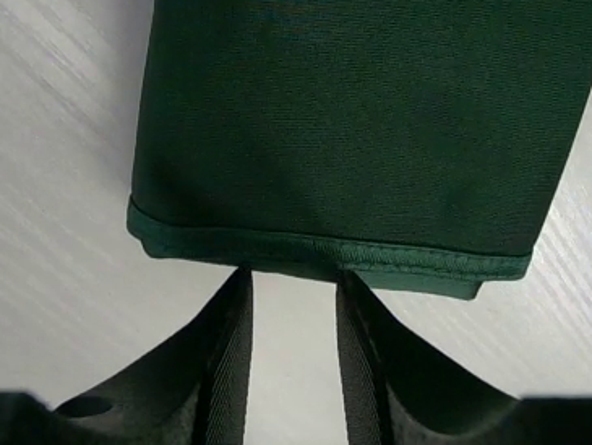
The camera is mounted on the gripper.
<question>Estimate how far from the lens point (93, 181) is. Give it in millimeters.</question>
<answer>It's roughly 153 millimeters from the lens.</answer>
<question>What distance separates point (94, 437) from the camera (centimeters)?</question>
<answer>Point (94, 437) sits about 4.2 centimeters away.</answer>
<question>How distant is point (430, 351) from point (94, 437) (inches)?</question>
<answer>2.6 inches or so.</answer>
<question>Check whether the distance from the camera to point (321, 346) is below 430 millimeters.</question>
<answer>Yep.</answer>
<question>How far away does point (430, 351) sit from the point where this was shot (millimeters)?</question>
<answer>Maybe 97 millimeters.</answer>
